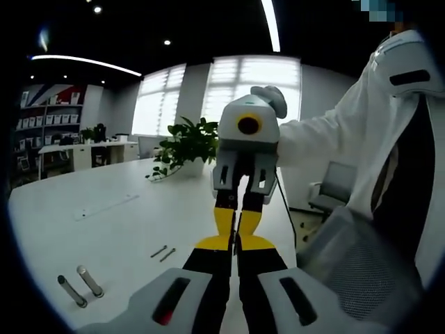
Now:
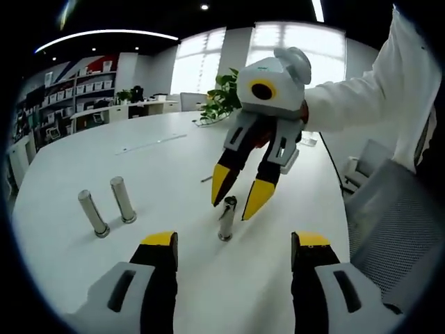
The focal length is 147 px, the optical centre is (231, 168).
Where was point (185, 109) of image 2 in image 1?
[144, 156]
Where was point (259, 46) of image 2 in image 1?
[216, 83]
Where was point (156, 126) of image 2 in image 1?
[113, 182]
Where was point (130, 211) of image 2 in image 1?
[97, 288]
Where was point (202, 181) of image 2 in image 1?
[153, 255]
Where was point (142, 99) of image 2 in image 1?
[104, 139]
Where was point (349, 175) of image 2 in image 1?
[313, 201]
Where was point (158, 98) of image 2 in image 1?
[120, 138]
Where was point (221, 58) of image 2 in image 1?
[179, 96]
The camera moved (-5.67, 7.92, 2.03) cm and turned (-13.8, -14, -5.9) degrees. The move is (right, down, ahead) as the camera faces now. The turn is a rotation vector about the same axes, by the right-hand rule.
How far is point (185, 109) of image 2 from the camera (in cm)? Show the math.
In image 1: (144, 156)
Lens distortion: too large to triangulate
Depth ≈ 155.1 cm
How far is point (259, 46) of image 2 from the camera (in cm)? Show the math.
In image 1: (216, 83)
Lens distortion: too large to triangulate
Depth ≈ 206.6 cm
